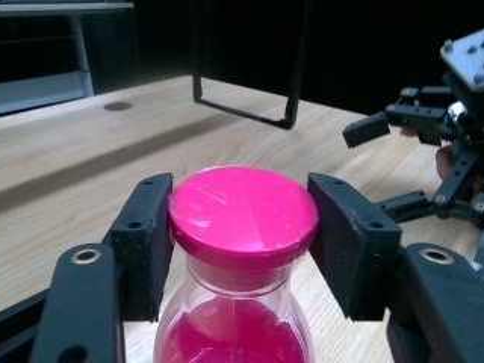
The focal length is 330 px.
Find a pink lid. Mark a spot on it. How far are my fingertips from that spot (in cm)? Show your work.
Where the fingertips would meet: pixel (235, 203), depth ~ 11.4 cm
Pink lid: pixel (244, 214), depth ~ 7.8 cm
Ahead = object depth - fingertip depth = 7.8 - 11.4 = -3.6 cm
Right of the fingertips ~ -0.1 cm
Down from the fingertips ~ 0.0 cm
Straight-line distance = sqrt(ahead**2 + right**2 + down**2) = sqrt((-3.6)**2 + (-0.1)**2 + 0.0**2) = 3.6 cm
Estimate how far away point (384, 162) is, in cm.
38.4
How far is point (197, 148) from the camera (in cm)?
41.7
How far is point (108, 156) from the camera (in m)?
0.399
